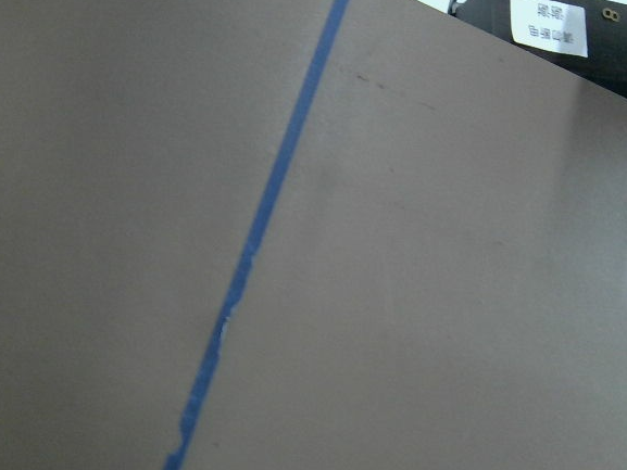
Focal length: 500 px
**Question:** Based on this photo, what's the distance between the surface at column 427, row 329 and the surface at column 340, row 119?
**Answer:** 6.3 inches

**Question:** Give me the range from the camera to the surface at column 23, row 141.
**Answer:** 11.7 inches

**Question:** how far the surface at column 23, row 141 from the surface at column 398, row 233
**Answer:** 9.7 inches

